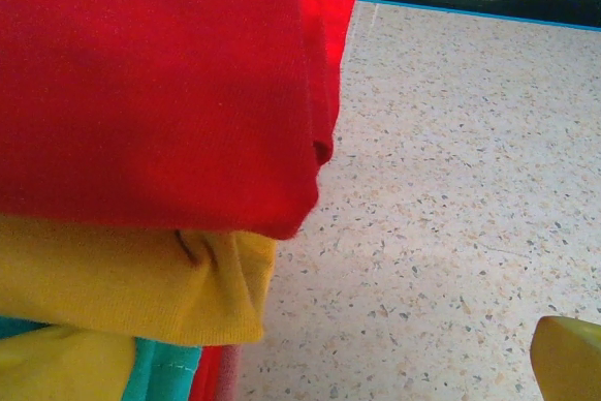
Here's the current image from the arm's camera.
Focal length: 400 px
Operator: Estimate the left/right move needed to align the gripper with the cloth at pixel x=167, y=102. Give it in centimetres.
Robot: 2.8 centimetres to the left or so.
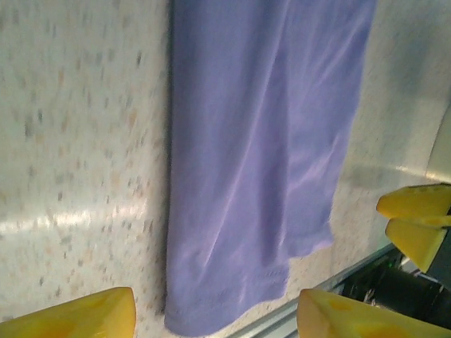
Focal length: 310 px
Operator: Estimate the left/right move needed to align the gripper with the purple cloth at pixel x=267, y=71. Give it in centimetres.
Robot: 2.5 centimetres to the right or so.
